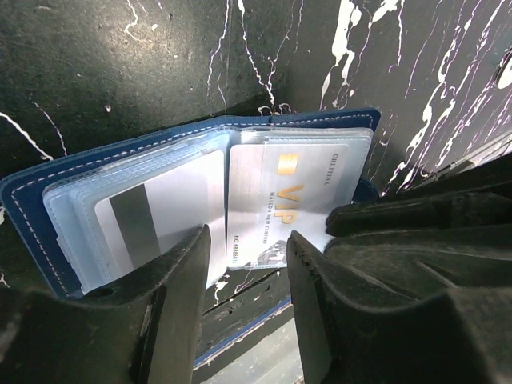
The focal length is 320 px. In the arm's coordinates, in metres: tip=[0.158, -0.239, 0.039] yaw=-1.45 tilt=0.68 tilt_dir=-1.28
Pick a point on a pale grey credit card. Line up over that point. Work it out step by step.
Pale grey credit card: at (285, 186)
Where the gripper would land: (229, 216)
Gap right in the picture ≈ 0.025 m
Gap up in the picture ≈ 0.015 m
Picture right, in the arm's axes = (cos(yaw), sin(yaw)) = (cos(-1.45), sin(-1.45)) = (0.121, -0.993)
Picture up, in the arm's axes = (-sin(yaw), cos(yaw)) = (0.993, 0.121)
Move = gap right · picture right + gap up · picture up = 0.025 · (0.121, -0.993) + 0.015 · (0.993, 0.121) = (0.018, -0.023) m
Goal = tip + move = (0.158, -0.239) + (0.018, -0.023) = (0.176, -0.262) m
Distance to move = √(0.018² + (-0.023)²) = 0.029 m
Lined up already (within 0.02 m)? 0.029 ≥ 0.02, so no
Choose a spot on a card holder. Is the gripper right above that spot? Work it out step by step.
Card holder: at (24, 190)
Where the gripper would land: (229, 216)
Gap right in the picture ≈ -0.068 m
Gap up in the picture ≈ 0.053 m
Picture right, in the arm's axes = (cos(yaw), sin(yaw)) = (cos(-1.45), sin(-1.45)) = (0.121, -0.993)
Picture up, in the arm's axes = (-sin(yaw), cos(yaw)) = (0.993, 0.121)
Move = gap right · picture right + gap up · picture up = -0.068 · (0.121, -0.993) + 0.053 · (0.993, 0.121) = (0.044, 0.074) m
Goal = tip + move = (0.158, -0.239) + (0.044, 0.074) = (0.202, -0.165) m
Distance to move = √(0.044² + 0.074²) = 0.086 m
Lined up (within 0.02 m)? 0.086 ≥ 0.02, so no
